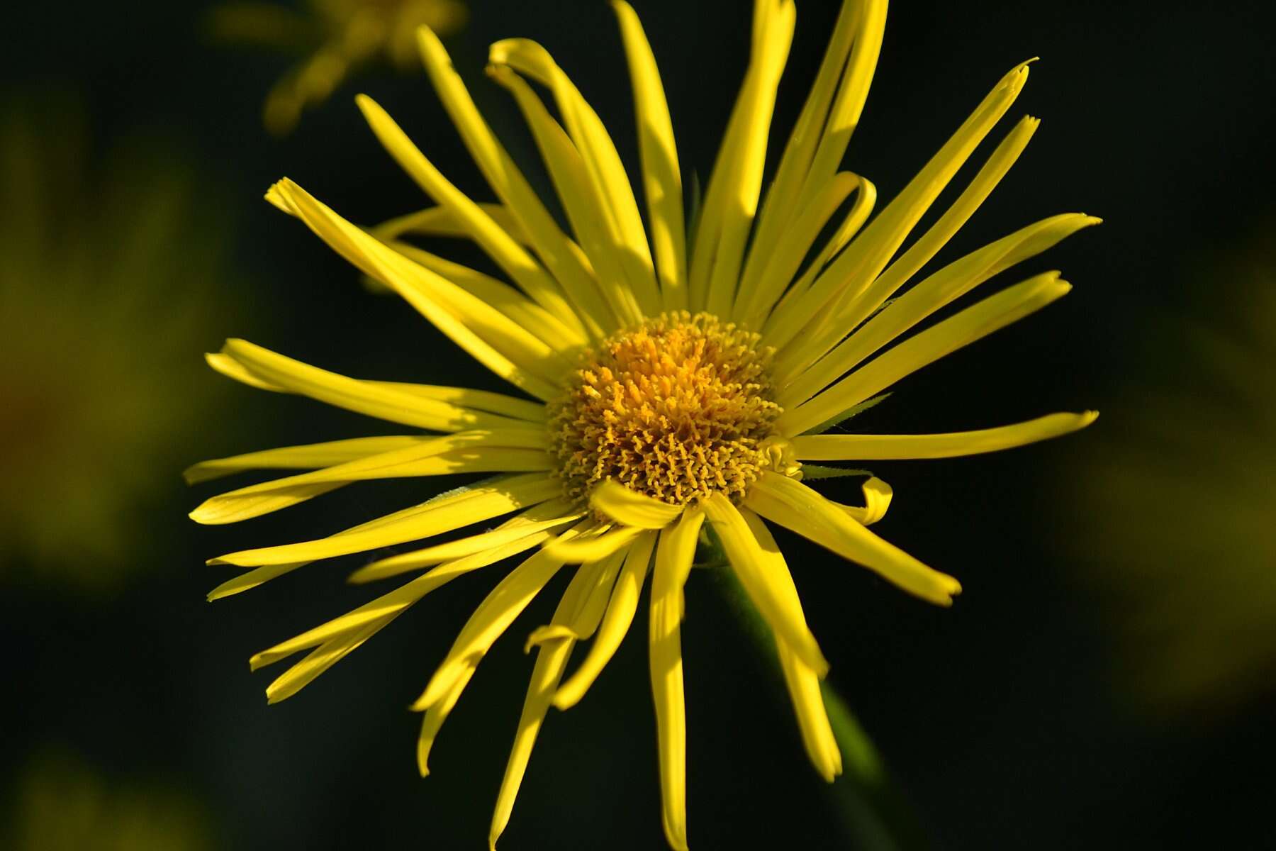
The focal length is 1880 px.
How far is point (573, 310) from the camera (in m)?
0.14
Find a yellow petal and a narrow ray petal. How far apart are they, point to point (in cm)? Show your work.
Yellow petal: at (387, 467), depth ~ 12.6 cm
Narrow ray petal: at (412, 522), depth ~ 12.3 cm
Difference across the image ~ 0.4 cm
Depth difference = 12.6 - 12.3 = 0.3 cm
Straight-line distance = sqrt(difference across the image**2 + depth difference**2) = sqrt(0.4**2 + 0.3**2) = 0.5 cm
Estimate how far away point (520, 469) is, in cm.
13.2
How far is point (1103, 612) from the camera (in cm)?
13.7
